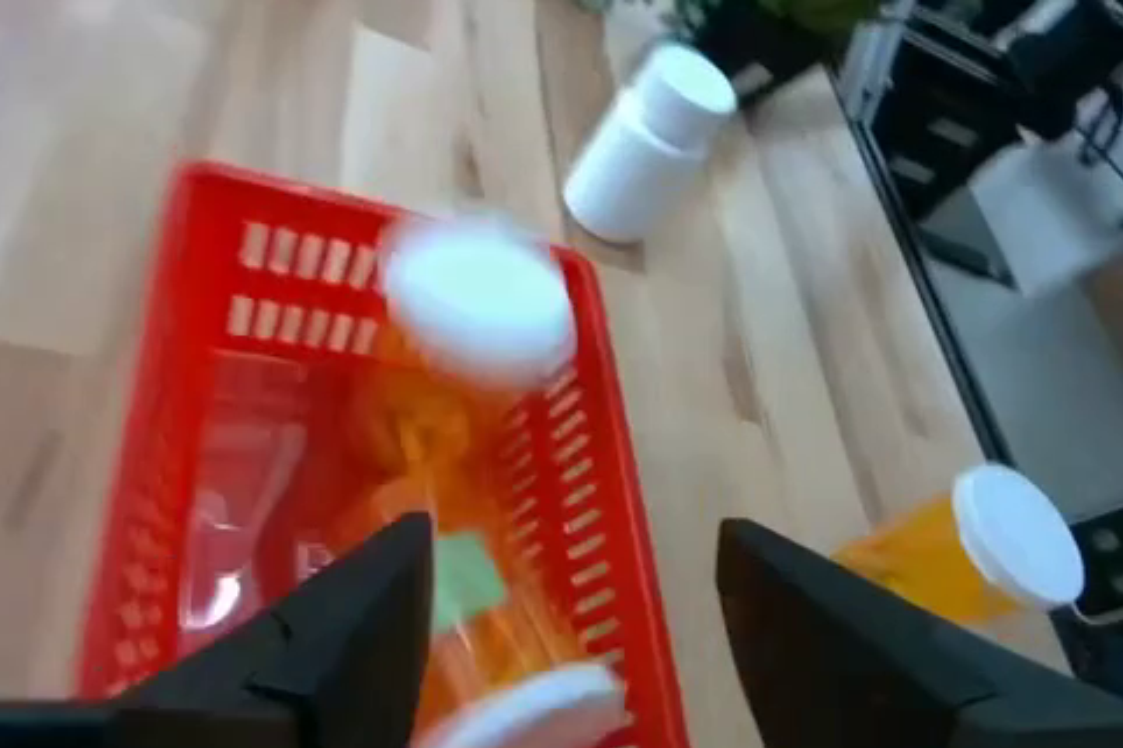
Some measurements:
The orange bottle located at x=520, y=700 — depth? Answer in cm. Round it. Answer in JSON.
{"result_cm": 14}

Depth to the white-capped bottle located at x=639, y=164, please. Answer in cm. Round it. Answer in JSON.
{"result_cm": 29}

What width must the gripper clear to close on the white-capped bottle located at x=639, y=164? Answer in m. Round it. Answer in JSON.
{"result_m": 0.04}

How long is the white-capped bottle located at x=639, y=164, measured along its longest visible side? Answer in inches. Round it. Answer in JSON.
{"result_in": 3}

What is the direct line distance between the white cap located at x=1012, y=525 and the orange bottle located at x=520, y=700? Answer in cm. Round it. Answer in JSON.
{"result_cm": 18}

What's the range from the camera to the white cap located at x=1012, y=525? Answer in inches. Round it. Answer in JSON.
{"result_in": 9}

